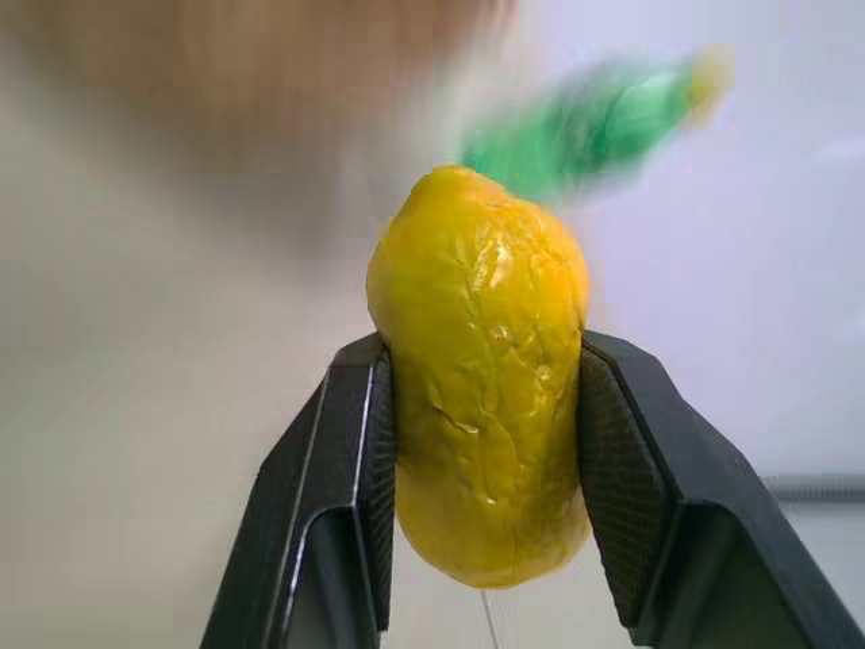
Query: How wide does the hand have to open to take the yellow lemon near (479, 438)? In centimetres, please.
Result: 2.8 centimetres.
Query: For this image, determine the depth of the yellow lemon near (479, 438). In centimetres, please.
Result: 7.7 centimetres.
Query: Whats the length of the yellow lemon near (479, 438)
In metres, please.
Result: 0.069 metres.
